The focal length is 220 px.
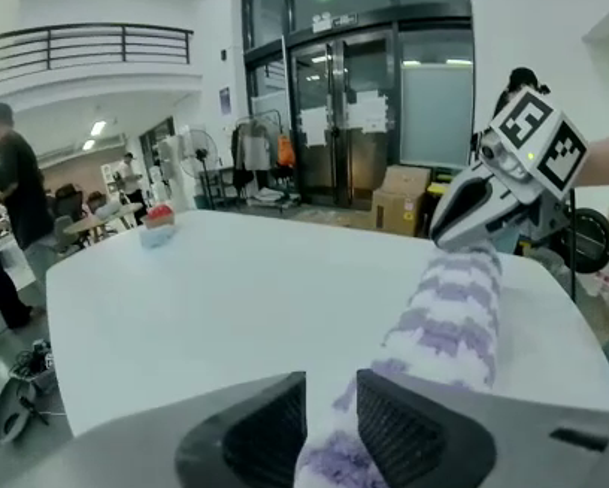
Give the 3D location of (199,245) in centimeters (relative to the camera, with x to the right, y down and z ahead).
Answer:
(-25.4, 0.1, 52.8)

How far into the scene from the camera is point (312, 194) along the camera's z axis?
13.635 ft

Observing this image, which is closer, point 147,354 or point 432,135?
point 147,354

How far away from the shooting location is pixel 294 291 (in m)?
0.32

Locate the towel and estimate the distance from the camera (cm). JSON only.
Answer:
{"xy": [436, 315], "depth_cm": 15.0}

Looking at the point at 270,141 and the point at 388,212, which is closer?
the point at 388,212

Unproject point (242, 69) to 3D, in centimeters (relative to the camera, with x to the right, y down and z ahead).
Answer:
(-121.6, -329.3, 369.7)

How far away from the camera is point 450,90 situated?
243.9 cm

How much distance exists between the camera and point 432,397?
0.208 feet

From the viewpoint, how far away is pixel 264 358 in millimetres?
210

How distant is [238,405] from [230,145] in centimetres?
468.9

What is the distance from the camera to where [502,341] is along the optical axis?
0.606 ft

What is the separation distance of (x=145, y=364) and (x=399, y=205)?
2.65 m

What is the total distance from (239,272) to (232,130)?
14.615ft

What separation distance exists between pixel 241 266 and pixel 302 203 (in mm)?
3907

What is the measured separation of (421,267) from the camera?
0.34 m

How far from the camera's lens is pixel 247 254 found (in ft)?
1.48

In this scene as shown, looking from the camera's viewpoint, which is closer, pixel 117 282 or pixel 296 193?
pixel 117 282
